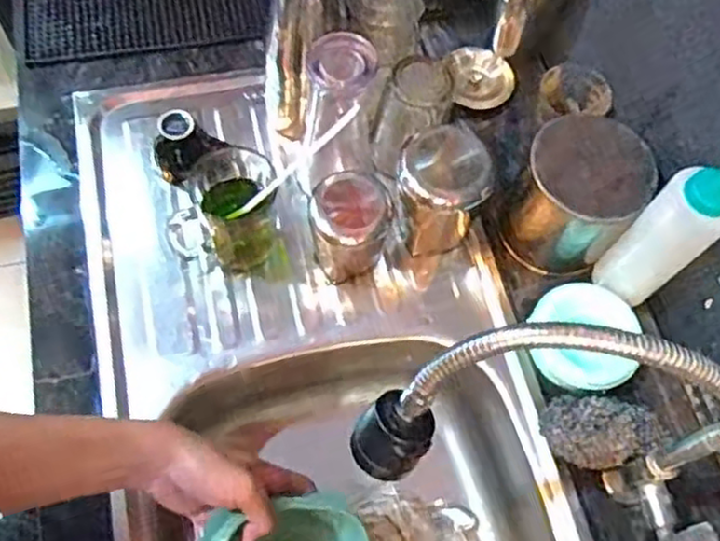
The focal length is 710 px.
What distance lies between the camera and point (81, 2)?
0.86 m

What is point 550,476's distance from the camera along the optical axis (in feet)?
2.08

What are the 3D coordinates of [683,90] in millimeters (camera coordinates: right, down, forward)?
(289, -161, 639)

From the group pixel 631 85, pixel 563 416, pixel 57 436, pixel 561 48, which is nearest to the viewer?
pixel 57 436

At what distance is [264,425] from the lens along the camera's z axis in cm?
73.3

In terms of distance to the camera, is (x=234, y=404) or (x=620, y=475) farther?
(x=234, y=404)

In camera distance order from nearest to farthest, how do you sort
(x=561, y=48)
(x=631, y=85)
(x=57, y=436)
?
(x=57, y=436), (x=631, y=85), (x=561, y=48)

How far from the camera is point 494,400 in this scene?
27.91 inches

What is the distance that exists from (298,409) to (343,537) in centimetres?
19.9

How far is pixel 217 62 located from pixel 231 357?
0.36m

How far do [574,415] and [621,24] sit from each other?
390 millimetres

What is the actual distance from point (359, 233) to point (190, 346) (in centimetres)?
19.6

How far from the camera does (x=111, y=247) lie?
0.78m

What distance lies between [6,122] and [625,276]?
121.0 centimetres

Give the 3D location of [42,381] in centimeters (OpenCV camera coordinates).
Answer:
(-28.9, 10.1, 63.7)

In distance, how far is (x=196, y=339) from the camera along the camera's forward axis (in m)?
0.66

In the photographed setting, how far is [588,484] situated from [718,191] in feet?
0.93

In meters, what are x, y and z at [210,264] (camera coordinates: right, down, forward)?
(-0.150, -0.006, 0.702)

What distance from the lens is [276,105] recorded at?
76.1 centimetres

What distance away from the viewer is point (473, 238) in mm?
761

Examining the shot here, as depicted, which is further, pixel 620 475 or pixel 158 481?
pixel 620 475

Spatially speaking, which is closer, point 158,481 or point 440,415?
point 158,481

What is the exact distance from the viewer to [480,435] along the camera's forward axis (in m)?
0.73
